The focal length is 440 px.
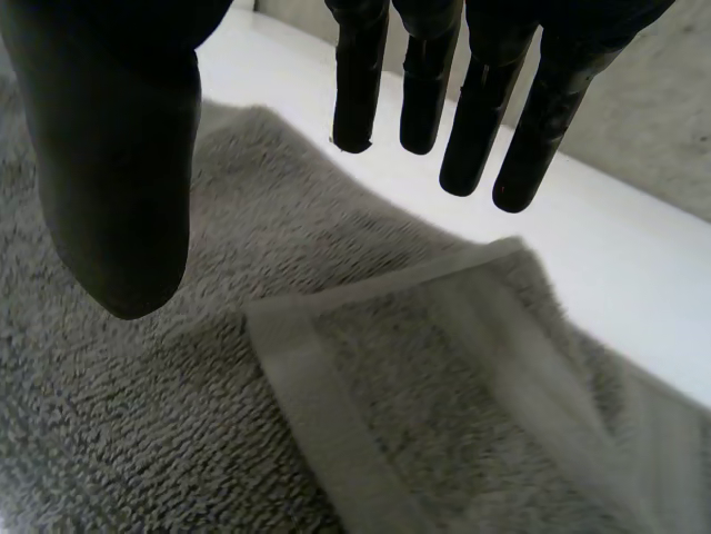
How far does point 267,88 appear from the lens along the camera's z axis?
22.83 inches

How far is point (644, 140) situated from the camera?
0.520m

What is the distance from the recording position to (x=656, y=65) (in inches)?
19.47

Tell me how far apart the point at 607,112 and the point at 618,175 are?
78 millimetres

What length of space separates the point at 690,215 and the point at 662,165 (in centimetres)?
6.6

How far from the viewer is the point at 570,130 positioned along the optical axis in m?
0.568

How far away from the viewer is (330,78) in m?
0.647

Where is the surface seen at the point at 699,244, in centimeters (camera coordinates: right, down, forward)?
(37.1, -2.0, 46.2)

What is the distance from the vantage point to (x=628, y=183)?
21.30 inches

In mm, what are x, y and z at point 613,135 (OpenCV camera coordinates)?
(326, -159, 539)

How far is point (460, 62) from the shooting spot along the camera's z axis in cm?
63.9

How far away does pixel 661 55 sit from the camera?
489mm

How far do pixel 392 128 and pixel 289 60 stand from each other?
0.244m

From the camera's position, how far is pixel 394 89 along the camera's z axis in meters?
0.646

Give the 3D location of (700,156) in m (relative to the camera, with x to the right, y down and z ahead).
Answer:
(0.395, -0.121, 0.491)

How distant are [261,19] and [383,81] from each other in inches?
12.48
